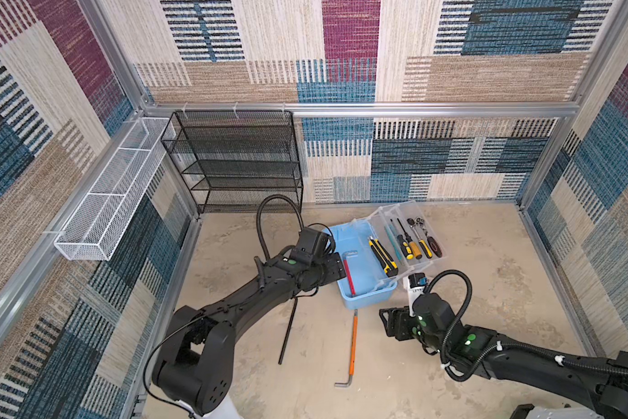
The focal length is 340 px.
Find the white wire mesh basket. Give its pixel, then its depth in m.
(97, 224), 0.728 m
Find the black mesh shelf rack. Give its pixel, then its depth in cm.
(231, 161), 112.0 cm
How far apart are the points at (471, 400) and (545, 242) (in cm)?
62.7
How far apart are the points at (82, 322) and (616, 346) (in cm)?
125.5
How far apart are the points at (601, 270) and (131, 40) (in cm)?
132.1
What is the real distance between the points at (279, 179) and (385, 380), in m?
0.72
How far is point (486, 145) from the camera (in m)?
1.10
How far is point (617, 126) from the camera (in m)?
0.84
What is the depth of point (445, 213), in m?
1.21
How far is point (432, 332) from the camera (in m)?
0.66
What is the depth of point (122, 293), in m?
0.87
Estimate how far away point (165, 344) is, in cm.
47.7
